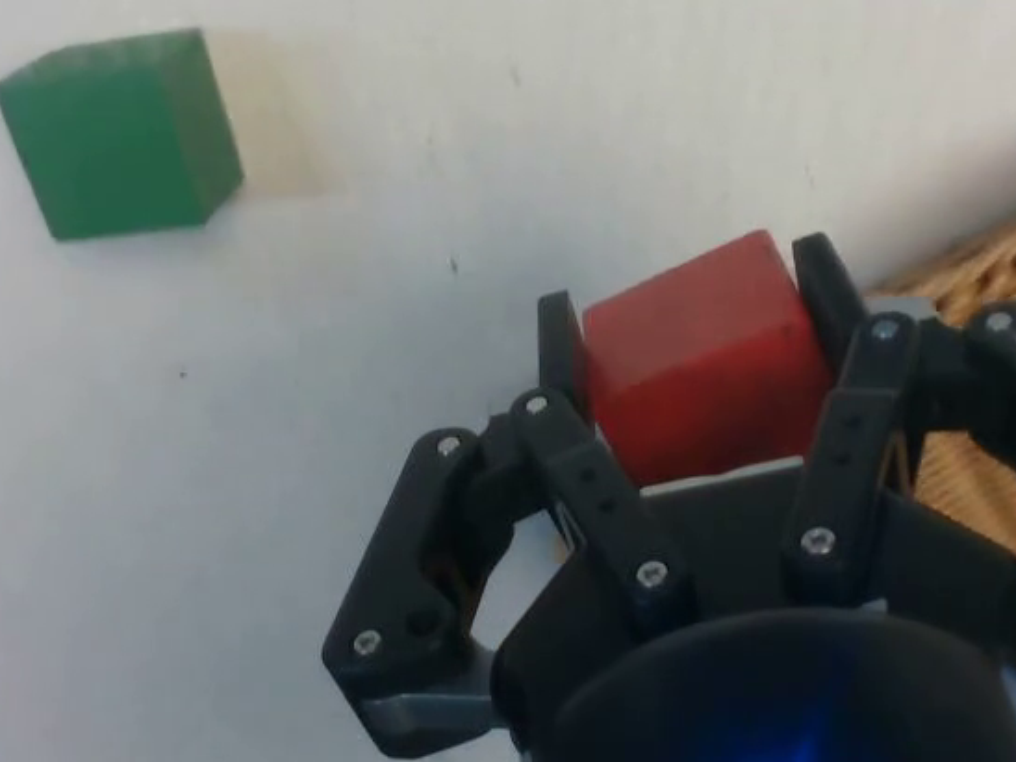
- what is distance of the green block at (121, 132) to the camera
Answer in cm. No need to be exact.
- Around 33 centimeters.
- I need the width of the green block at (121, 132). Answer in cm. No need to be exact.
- Around 7 centimeters.
